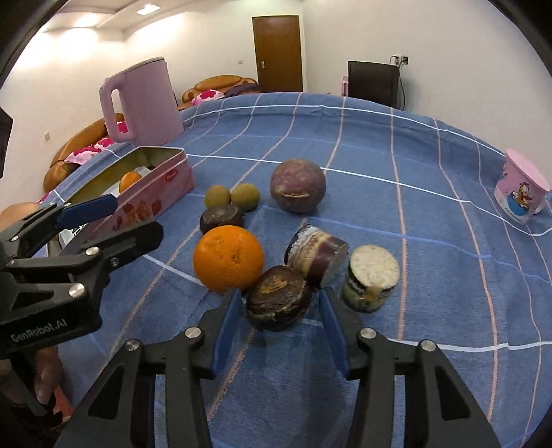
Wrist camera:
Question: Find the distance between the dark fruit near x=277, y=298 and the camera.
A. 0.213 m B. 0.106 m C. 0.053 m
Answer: B.

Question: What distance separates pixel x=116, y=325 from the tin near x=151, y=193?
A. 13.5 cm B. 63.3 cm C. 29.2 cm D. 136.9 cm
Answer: A.

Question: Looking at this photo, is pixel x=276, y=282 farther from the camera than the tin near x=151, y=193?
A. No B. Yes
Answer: A.

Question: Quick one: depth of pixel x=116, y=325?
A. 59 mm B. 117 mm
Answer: B.

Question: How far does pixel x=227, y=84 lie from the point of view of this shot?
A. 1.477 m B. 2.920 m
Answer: B.

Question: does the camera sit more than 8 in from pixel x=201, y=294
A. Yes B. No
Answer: B.

